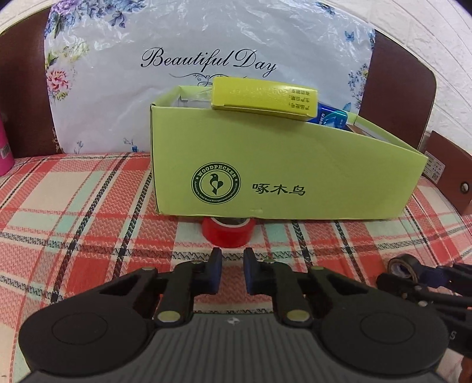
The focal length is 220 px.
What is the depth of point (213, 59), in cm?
23.1
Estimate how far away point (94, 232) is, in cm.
16.7
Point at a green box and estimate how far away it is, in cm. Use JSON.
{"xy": [217, 162], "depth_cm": 14.8}
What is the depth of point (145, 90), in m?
0.244
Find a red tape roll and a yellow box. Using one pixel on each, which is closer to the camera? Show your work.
Red tape roll: at (230, 233), depth ≈ 17.3 cm
Yellow box: at (233, 93), depth ≈ 11.7 cm
Comparison: 11.7 < 17.3
Closer to the camera: yellow box
